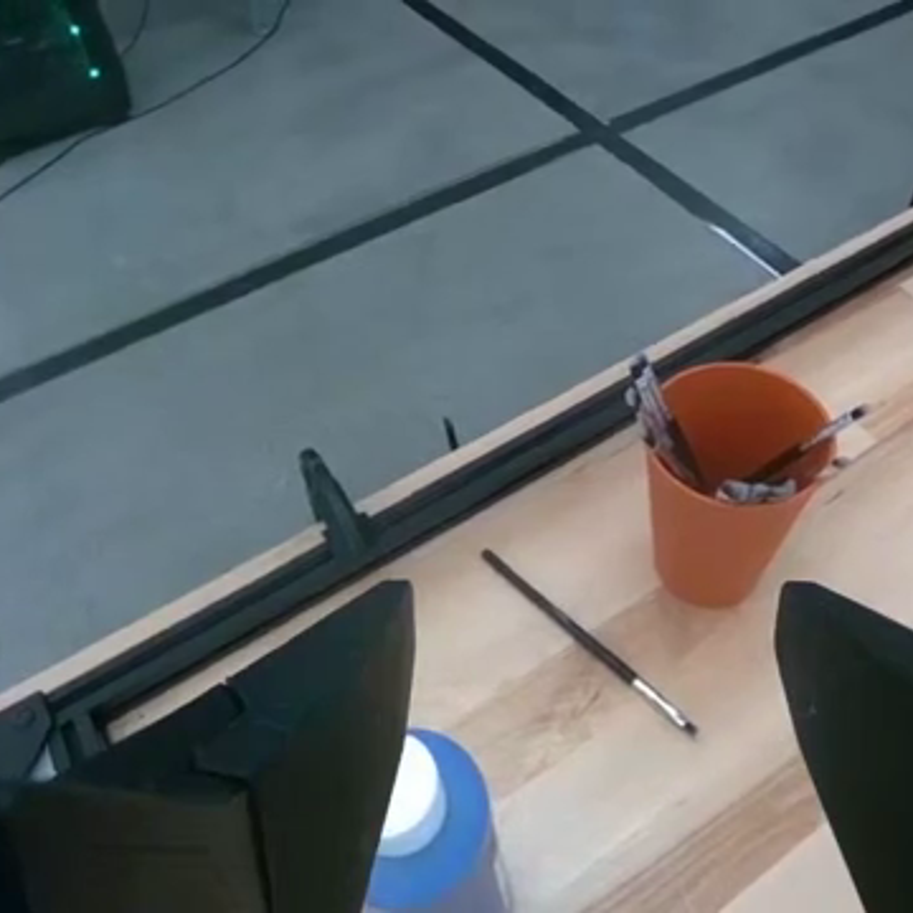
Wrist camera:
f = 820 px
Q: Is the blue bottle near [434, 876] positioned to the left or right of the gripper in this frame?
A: left
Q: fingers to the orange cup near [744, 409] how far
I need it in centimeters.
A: 29.2 cm
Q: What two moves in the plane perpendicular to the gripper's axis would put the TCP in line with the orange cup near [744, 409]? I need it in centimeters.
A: 8.6 cm right and 5.2 cm down
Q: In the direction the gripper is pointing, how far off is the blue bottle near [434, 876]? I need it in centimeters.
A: 7.4 cm
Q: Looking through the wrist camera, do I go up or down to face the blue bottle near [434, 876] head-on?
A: down
